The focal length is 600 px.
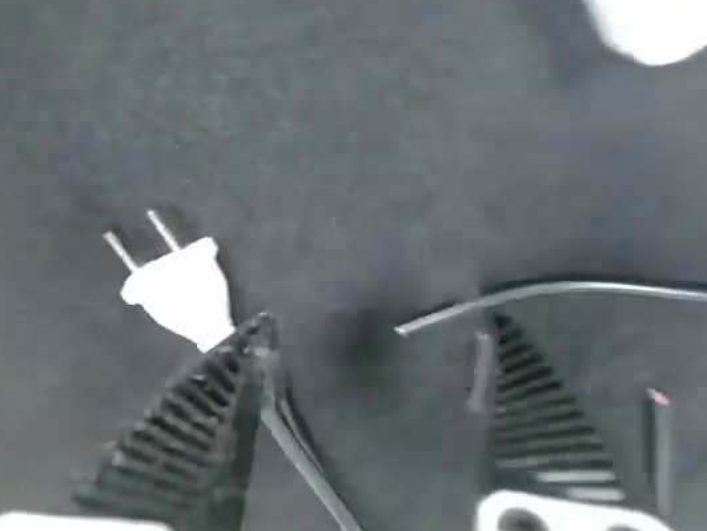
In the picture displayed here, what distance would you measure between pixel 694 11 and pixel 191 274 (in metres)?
0.13

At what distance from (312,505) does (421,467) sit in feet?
0.13

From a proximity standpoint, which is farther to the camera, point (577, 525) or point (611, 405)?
point (611, 405)

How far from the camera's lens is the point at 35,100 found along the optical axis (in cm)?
13.9

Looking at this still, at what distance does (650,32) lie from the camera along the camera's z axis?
0.375ft

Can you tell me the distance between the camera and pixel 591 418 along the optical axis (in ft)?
0.31

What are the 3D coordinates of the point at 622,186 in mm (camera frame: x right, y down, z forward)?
(64, -19, 146)

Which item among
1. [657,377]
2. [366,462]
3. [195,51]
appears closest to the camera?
[195,51]

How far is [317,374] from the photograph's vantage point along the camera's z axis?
17.9 cm

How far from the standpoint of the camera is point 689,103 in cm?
13.6

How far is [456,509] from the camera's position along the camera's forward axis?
0.21 m

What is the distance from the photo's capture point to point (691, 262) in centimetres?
15.6

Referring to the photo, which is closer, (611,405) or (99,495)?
(99,495)

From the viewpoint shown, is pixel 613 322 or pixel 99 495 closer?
pixel 99 495

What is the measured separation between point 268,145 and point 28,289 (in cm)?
8.2

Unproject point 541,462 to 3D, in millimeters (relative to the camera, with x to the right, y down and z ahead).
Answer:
(27, 28, 88)

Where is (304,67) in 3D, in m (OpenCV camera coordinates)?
(-0.011, -0.044, 0.134)

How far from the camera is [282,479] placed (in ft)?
0.66

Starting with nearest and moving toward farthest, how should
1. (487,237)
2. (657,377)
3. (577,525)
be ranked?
(577,525) → (487,237) → (657,377)

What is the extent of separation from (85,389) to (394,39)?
0.14 m

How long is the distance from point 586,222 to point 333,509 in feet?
0.41

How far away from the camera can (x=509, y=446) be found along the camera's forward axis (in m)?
0.09

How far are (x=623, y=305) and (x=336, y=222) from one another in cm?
7.9
